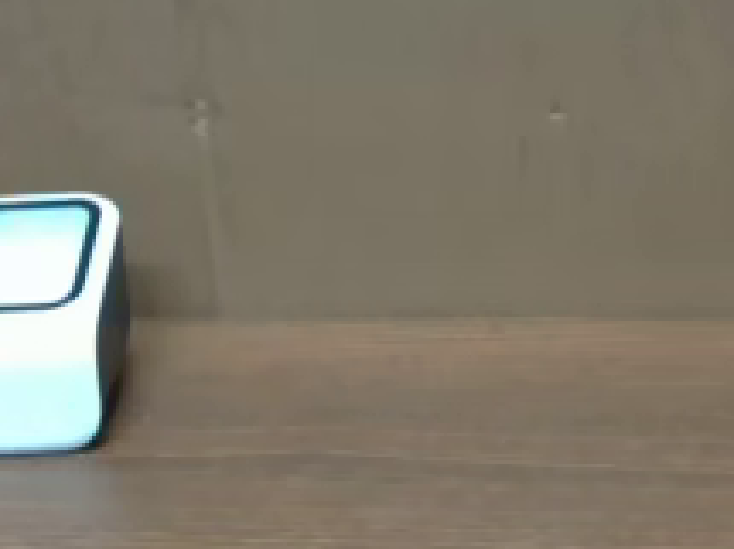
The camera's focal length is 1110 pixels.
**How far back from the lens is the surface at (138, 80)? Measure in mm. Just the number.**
611

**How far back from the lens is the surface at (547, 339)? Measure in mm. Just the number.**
599

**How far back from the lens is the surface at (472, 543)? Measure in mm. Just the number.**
425

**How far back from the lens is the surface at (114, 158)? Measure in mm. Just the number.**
629

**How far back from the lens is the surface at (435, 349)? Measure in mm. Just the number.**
593

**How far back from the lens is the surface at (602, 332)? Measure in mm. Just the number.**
600

